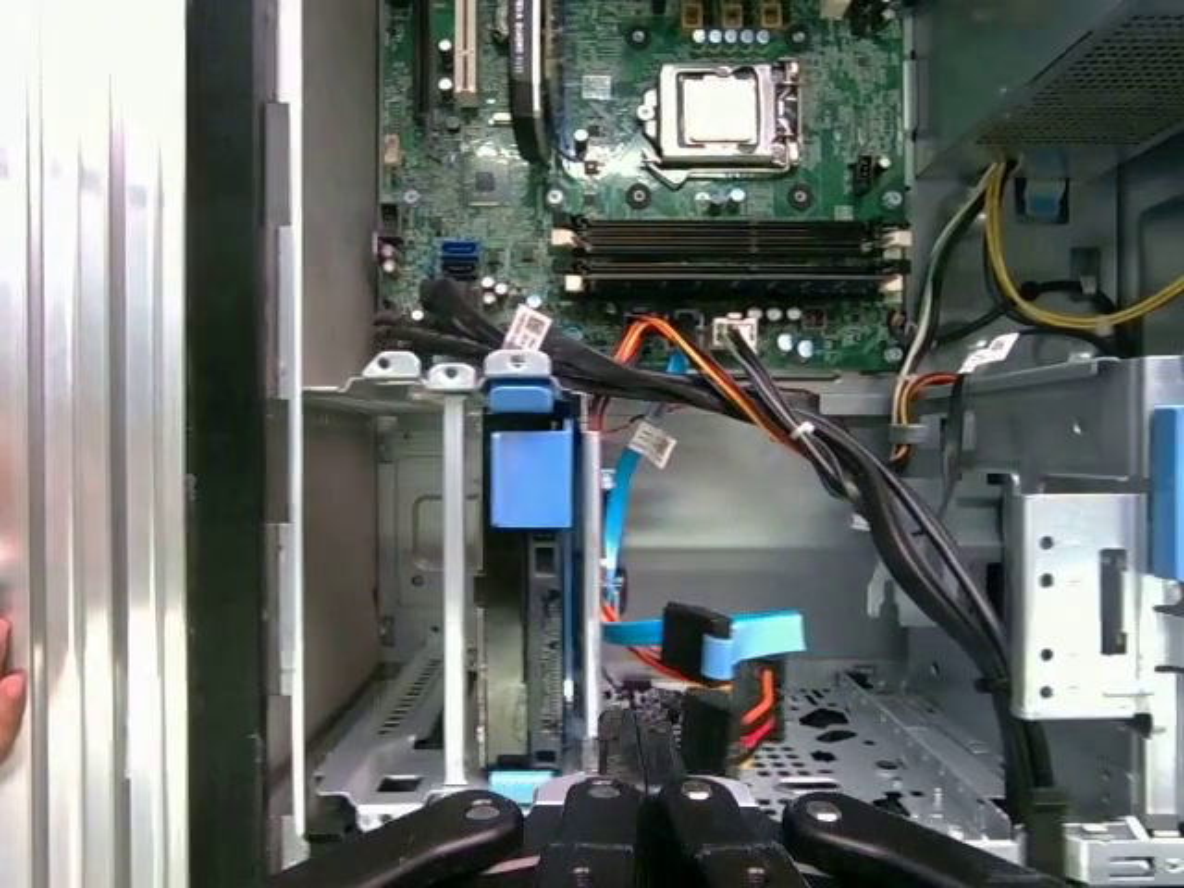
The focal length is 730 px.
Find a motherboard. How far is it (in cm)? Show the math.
Pixel: (598, 161)
Edges: (382, 187), (905, 187)
Apparent size = 905 - 382 = 523 px
Actual size ≈ 24.4 cm
Distance = focal length × actual size / apparent size = 730 × 24.4 / 523 = 34.1 cm
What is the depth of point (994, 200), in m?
0.32
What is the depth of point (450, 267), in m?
0.33
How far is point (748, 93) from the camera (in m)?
0.34
